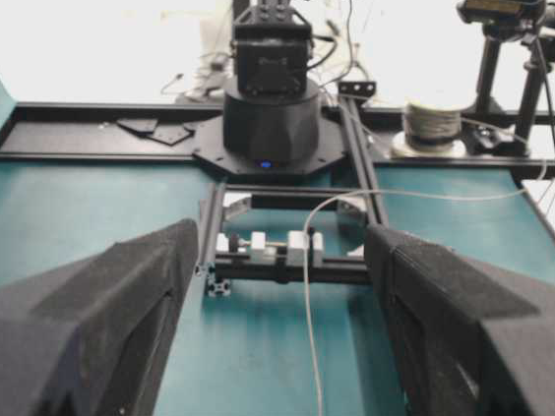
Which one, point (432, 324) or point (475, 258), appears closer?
point (432, 324)

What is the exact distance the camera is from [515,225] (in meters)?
0.697

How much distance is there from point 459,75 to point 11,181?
74.3 centimetres

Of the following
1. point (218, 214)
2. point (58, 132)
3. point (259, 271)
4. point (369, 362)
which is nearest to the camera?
point (369, 362)

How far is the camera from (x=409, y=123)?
0.841 metres

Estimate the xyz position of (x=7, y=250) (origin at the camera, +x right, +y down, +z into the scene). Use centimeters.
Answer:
(-27.6, 4.3, 63.5)

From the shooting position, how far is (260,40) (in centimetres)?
73.2

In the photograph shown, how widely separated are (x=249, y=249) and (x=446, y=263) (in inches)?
18.01

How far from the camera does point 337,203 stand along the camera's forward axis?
68.7 cm

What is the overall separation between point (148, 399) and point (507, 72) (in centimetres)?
98.7

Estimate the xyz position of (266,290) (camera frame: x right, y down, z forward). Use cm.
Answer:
(-1.1, 7.8, 59.1)

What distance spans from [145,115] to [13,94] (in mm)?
243

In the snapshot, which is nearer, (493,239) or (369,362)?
(369,362)

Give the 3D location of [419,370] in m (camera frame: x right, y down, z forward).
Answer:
(0.030, 0.034, 0.131)

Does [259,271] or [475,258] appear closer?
[259,271]

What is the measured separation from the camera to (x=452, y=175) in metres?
0.793

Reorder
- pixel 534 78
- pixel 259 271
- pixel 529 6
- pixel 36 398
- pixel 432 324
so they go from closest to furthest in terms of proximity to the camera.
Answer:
pixel 36 398
pixel 432 324
pixel 259 271
pixel 529 6
pixel 534 78

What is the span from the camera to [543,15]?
2.365ft

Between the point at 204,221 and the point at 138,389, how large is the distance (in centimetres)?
50.7

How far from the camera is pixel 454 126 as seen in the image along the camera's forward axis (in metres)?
0.831

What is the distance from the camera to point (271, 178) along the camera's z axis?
757 mm

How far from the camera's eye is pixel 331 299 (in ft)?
1.908

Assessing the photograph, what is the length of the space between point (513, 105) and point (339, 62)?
1.052 feet
